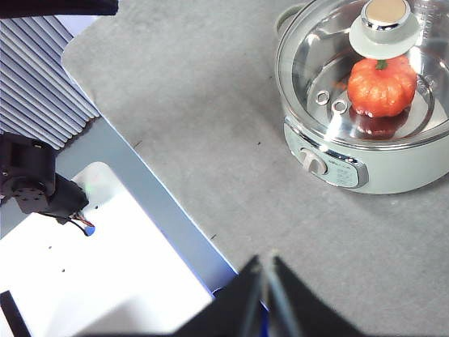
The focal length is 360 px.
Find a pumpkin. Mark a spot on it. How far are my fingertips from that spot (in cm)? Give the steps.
Where the fingertips would meet: pixel (265, 263), depth ~ 13.4 cm
Pumpkin: pixel (382, 85), depth ~ 42.8 cm
Ahead = object depth - fingertip depth = 42.8 - 13.4 = 29.4 cm
Right of the fingertips ~ 13.7 cm
Down from the fingertips ~ -15.2 cm
Straight-line distance = sqrt(ahead**2 + right**2 + down**2) = sqrt(29.4**2 + 13.7**2 + (-15.2)**2) = 35.8 cm
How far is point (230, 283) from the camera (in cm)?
10.3
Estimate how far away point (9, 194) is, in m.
0.457
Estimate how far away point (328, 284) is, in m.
0.457
